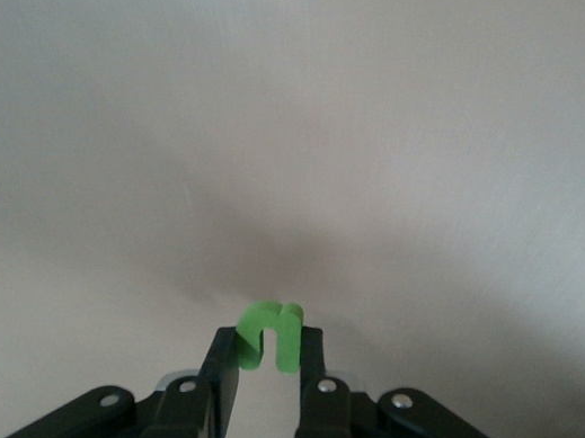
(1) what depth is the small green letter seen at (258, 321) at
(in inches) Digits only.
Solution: 5.9
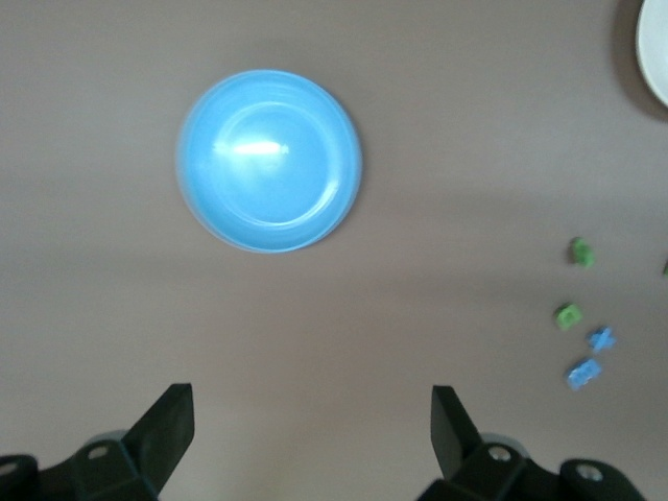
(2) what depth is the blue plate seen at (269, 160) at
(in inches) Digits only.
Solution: 18.3
